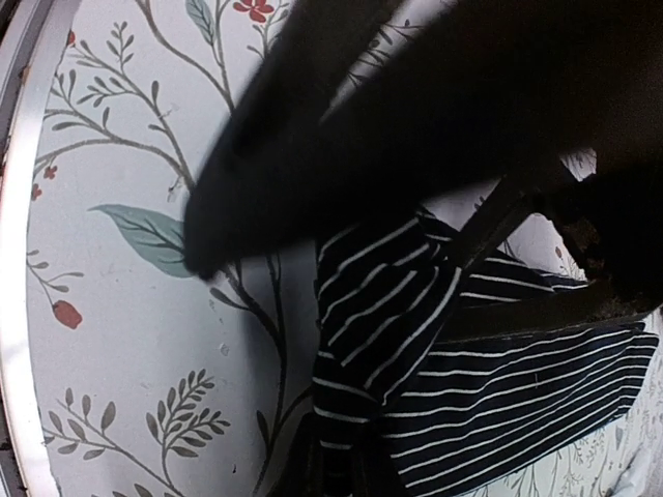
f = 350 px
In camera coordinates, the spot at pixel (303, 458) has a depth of 0.07 metres.
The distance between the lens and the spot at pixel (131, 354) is 0.08 metres.
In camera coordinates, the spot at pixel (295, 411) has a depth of 0.09 metres.
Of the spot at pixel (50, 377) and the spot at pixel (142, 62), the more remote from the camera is the spot at pixel (142, 62).
